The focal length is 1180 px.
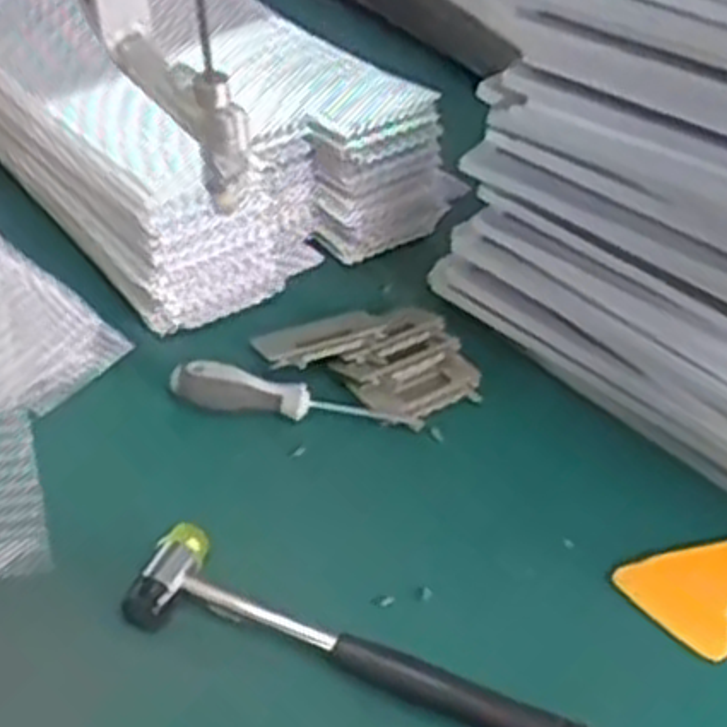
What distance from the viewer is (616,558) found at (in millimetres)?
698

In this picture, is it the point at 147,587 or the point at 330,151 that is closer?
the point at 147,587

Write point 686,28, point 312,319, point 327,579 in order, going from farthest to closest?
1. point 312,319
2. point 327,579
3. point 686,28

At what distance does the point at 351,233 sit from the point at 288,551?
28.9 centimetres

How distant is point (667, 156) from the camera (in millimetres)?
629

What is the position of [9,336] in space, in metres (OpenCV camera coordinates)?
(-0.225, -0.017, 0.739)

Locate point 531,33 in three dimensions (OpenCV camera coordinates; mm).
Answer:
(88, -175, 627)

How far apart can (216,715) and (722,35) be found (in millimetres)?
426

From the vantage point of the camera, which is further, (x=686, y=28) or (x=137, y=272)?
(x=137, y=272)

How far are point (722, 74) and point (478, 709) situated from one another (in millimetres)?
336

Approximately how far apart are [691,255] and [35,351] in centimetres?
40.3

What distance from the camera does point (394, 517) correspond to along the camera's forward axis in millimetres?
704

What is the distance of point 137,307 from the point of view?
804 millimetres

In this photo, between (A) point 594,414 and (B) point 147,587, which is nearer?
(B) point 147,587

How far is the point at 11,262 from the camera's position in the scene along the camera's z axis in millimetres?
791

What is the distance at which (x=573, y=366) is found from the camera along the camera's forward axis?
790 mm

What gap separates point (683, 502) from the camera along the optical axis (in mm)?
743

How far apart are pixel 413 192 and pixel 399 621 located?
0.37 metres

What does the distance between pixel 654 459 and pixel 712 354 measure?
0.09 meters

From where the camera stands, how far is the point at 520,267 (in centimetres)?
77.5

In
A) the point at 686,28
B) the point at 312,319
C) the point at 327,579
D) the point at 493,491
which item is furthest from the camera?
the point at 312,319

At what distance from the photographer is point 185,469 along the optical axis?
28.00 inches

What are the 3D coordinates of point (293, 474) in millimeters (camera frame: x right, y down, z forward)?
(-43, 67, 719)
